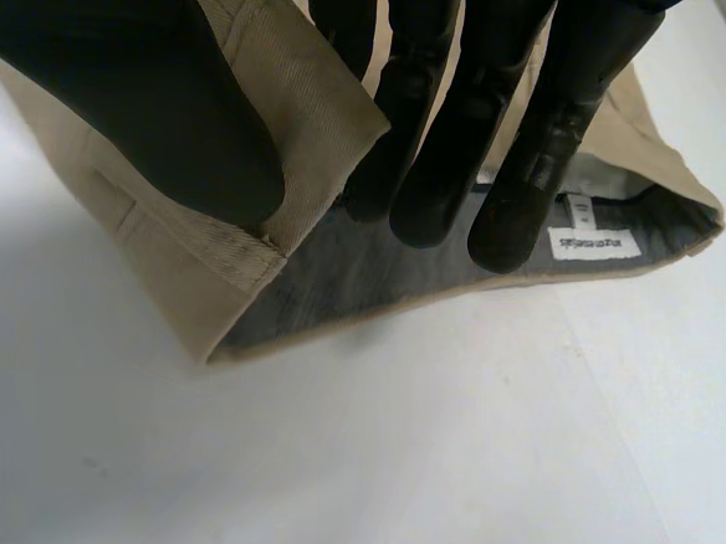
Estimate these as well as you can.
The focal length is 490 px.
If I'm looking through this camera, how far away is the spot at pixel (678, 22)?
Around 20.4 inches.
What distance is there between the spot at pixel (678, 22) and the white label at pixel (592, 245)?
Around 16.3 inches.
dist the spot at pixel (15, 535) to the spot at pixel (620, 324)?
Around 10.3 inches.
